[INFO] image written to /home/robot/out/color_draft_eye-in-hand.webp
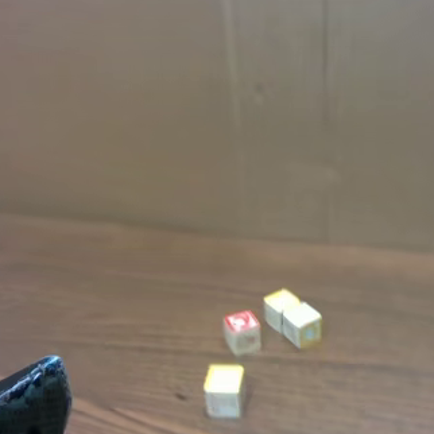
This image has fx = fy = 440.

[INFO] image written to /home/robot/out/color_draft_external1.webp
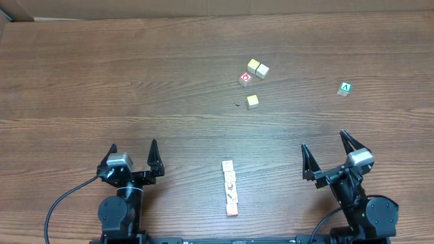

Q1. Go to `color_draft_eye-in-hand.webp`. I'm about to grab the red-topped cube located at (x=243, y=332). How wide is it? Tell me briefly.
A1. About 37mm, judging by the image.

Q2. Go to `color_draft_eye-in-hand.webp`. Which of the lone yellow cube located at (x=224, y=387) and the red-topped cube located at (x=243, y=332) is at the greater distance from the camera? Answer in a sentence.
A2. I think the red-topped cube.

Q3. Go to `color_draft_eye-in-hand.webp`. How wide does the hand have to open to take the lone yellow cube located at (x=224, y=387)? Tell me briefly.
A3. roughly 33mm

